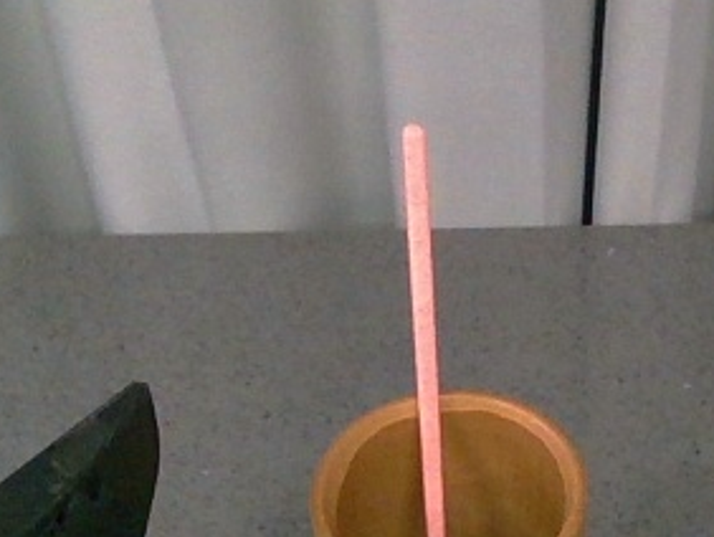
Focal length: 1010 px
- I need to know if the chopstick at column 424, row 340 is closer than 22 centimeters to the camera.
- nope
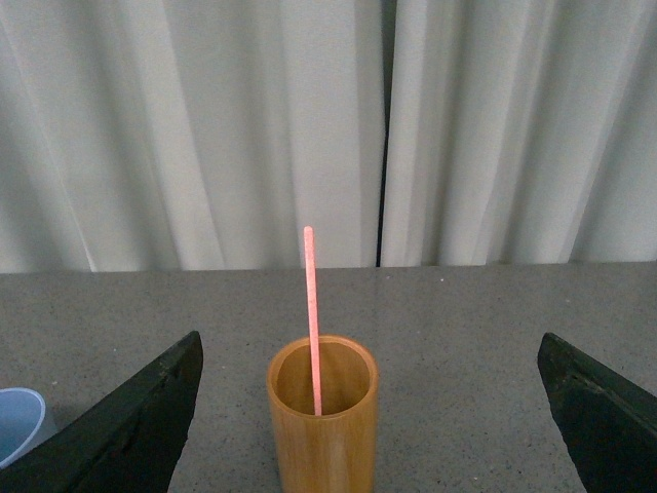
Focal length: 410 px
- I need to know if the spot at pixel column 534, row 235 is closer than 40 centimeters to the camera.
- nope
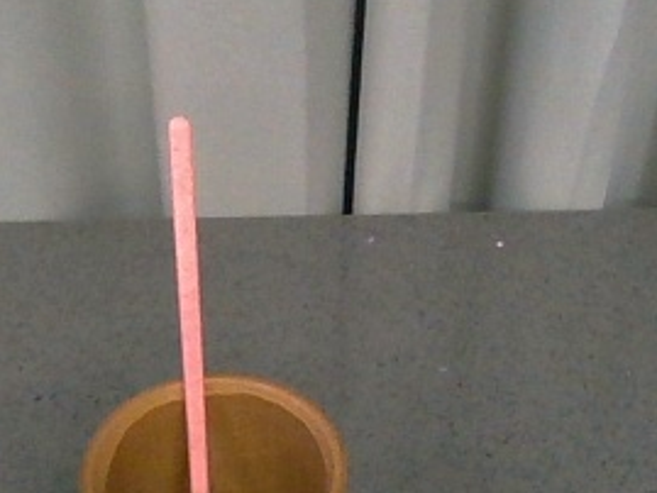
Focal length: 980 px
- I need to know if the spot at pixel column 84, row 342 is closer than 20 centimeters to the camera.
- nope
